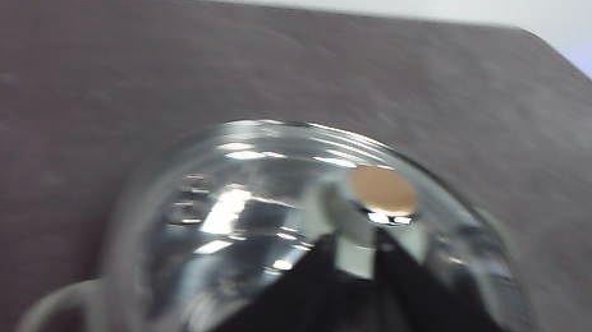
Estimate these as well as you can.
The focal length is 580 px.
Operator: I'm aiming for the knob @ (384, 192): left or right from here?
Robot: Right, I think.
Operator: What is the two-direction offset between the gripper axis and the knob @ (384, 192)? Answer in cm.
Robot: Shift 1.4 cm to the right and 5.5 cm down.
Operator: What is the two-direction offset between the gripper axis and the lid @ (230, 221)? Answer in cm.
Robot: The in-plane displacement from the gripper axis to the lid @ (230, 221) amounts to 7.3 cm to the left and 9.7 cm down.
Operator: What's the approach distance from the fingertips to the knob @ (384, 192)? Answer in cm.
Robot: 13.9 cm from the fingertips.
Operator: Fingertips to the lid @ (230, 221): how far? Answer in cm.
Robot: 22.1 cm, roughly.
